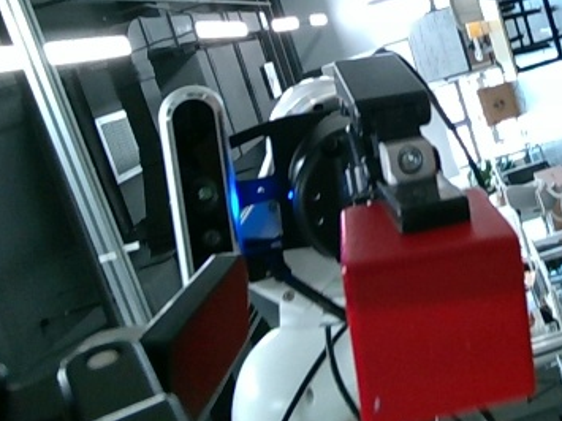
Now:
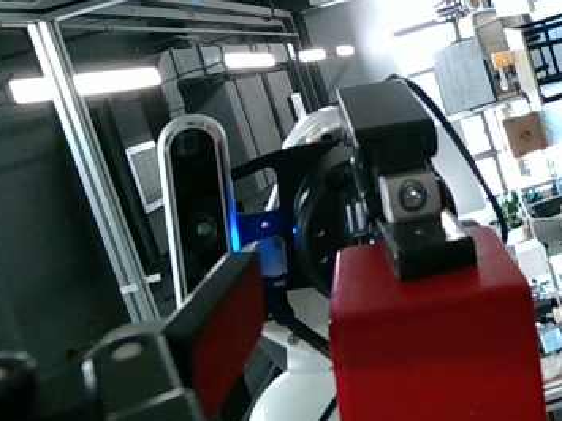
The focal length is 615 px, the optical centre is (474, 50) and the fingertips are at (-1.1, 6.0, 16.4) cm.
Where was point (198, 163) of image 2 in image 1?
[199, 133]
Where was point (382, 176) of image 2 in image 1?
[381, 142]
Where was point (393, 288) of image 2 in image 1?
[396, 241]
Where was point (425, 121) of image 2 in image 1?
[420, 92]
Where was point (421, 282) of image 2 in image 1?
[421, 235]
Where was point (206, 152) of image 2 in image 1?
[206, 122]
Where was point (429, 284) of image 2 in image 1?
[429, 236]
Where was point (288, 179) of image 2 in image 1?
[283, 147]
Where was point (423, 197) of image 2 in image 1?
[420, 161]
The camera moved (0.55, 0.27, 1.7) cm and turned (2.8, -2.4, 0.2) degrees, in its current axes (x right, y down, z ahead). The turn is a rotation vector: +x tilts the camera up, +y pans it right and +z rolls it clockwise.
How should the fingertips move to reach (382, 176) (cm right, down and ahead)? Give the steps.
Same point in image 1: (381, 142)
Lens distortion: small
With the camera's turn undone = (381, 142) rotated by (-2.8, 2.4, -0.2) degrees = (407, 173)
Parallax in x = 407 - 382 = 25 px
Pixels from centre = 407 - 474 = -67 px
Depth = (focal length * move right - pixels from centre * move ahead) / parallax = (615 * 0.55 - (-67) * 1.7) / 25 = (338.25 - (-113.9)) / 25 = 452.15 / 25 = 18.1 cm
Right of the camera = (x - centre x) * depth / focal length = (382 - 474) * 18.1 / 615 = -2.7 cm
Down from the camera = (y - centre y) * depth / focal length = (176 - 50) * 18.1 / 615 = 3.7 cm
Offset = (right, down, depth) - fingertips = (-2.7, 3.7, 18.1) - (-1.1, 6.0, 16.4) = (-1.6, -2.3, 1.7) cm
Is that point where the fingertips would close? no
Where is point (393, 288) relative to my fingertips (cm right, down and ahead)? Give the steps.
Same point in image 1: (396, 241)
Lens distortion: small
With the camera's turn undone = (396, 241) rotated by (-2.8, 2.4, -0.2) degrees = (422, 274)
Parallax in x = 422 - 393 = 29 px
Pixels from centre = 422 - 474 = -52 px
Depth = (focal length * move right - pixels from centre * move ahead) / parallax = (615 * 0.55 - (-52) * 1.7) / 29 = (338.25 - (-88.4)) / 29 = 426.65 / 29 = 14.7 cm
Right of the camera = (x - centre x) * depth / focal length = (393 - 474) * 14.7 / 615 = -1.9 cm
Down from the camera = (y - centre y) * depth / focal length = (288 - 50) * 14.7 / 615 = 5.7 cm
Offset = (right, down, depth) - fingertips = (-1.9, 5.7, 14.7) - (-1.1, 6.0, 16.4) = (-0.8, -0.3, -1.7) cm
Is that point where the fingertips would close? yes
